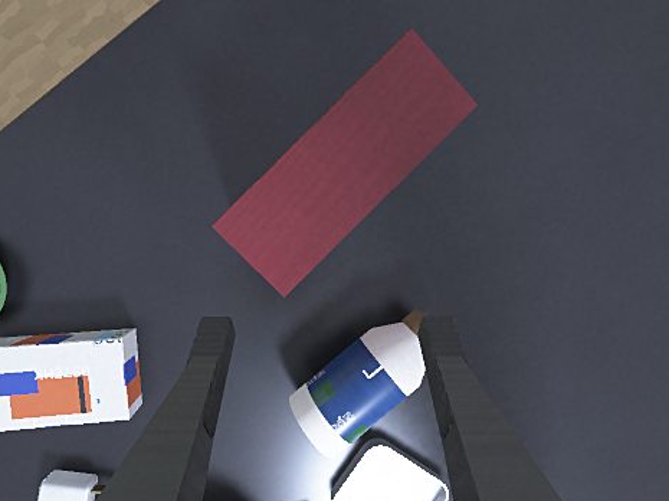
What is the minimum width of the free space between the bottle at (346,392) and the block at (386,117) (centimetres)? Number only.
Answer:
6
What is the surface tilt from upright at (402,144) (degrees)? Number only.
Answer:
90
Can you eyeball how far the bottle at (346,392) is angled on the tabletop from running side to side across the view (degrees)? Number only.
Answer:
39
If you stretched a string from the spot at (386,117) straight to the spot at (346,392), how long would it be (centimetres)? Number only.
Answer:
16
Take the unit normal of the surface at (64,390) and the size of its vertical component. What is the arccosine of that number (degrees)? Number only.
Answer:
0
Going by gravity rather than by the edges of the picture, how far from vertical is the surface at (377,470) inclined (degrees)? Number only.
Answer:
90
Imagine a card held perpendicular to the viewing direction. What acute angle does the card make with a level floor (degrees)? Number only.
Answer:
9
